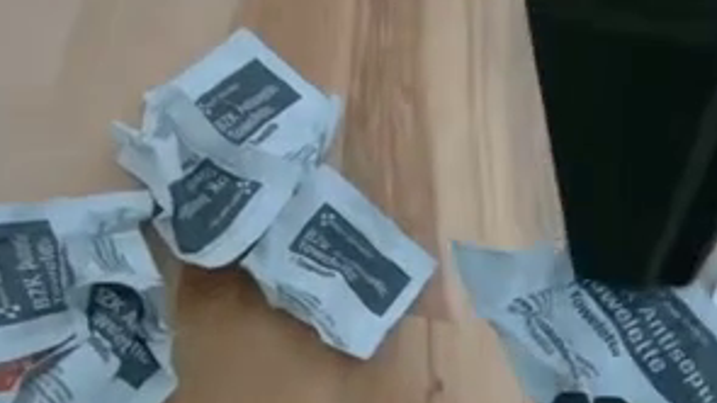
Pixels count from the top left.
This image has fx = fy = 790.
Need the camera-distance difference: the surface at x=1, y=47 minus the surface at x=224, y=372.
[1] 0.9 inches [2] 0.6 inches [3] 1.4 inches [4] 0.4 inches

3

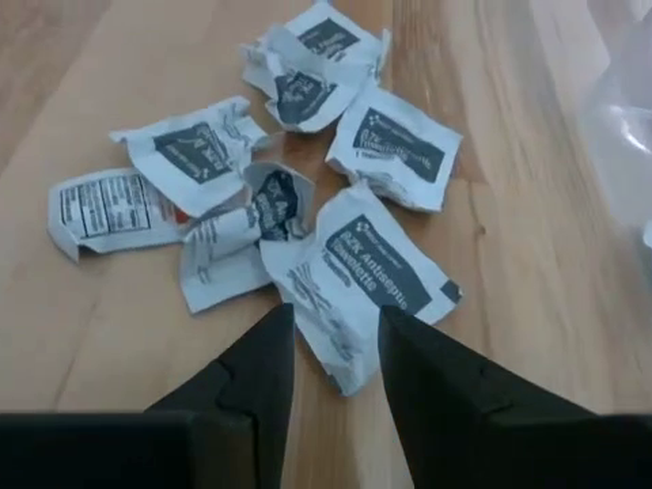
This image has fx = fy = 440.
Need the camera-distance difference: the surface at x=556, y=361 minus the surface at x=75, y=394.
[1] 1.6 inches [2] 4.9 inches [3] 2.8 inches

1

